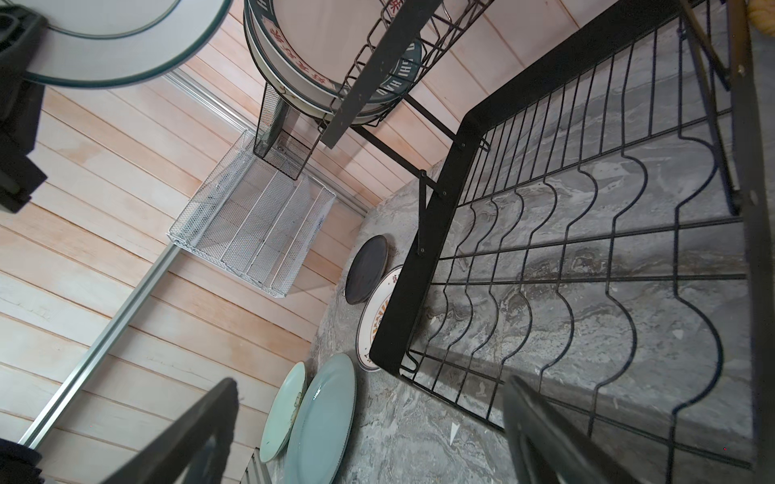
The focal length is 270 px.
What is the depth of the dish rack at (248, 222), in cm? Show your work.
True size ≈ 28.6 cm
Edges: (222, 269), (288, 177)
Size in the image = √((288 - 222)² + (269 - 177)²) = 113 px
Distance = focal length · true size / size in the image = 270 · 28.6 / 113 = 68.3 cm
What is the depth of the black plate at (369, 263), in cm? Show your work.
True size ≈ 17.3 cm
Edges: (353, 304), (381, 235)
Size in the image = √((381 - 353)² + (304 - 235)²) = 74 px
Distance = focal length · true size / size in the image = 270 · 17.3 / 74 = 63.1 cm
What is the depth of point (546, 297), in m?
0.263
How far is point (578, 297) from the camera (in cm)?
23.8
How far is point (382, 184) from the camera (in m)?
0.850
